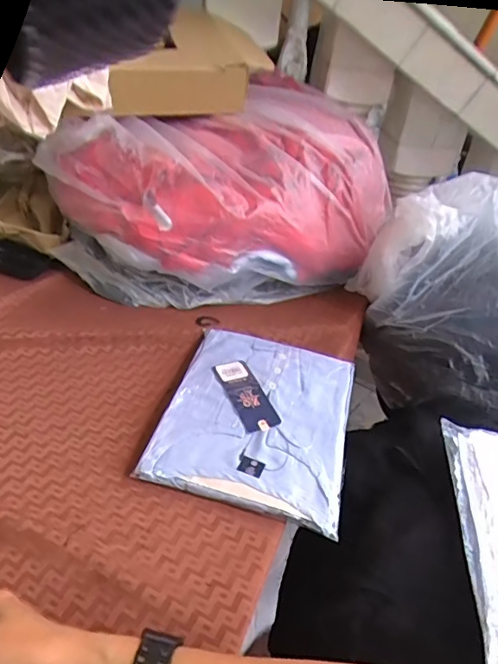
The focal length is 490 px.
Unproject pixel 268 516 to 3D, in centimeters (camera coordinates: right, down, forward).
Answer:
(2.0, 19.1, 51.1)

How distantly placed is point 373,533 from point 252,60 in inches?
26.08

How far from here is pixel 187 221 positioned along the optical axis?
65.6cm

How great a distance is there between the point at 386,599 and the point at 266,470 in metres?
0.166

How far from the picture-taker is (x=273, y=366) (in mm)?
657

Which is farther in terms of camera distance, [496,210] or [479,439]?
[496,210]

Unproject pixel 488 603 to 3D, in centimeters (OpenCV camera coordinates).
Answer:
(20.2, 23.0, 41.8)

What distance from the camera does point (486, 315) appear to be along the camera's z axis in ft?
2.235

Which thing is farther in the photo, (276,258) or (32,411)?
(276,258)

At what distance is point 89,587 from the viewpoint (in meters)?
0.435

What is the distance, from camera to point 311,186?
2.415 ft

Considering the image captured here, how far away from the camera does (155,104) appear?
750 mm

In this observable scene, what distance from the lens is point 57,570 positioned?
44.3cm

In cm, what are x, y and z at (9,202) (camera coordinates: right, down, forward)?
(-40.7, -21.9, 84.0)

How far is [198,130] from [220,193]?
0.136 meters

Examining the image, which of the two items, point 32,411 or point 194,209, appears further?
point 194,209

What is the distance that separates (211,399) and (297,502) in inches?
6.30

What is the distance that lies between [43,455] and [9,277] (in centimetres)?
32.5

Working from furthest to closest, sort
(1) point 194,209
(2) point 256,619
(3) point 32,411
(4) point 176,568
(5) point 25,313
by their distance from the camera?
(2) point 256,619 → (5) point 25,313 → (1) point 194,209 → (3) point 32,411 → (4) point 176,568

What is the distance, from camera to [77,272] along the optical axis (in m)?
0.758

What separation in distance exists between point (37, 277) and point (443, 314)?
0.606 meters

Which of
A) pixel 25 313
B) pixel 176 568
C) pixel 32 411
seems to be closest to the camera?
pixel 176 568

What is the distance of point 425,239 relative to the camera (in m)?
0.687
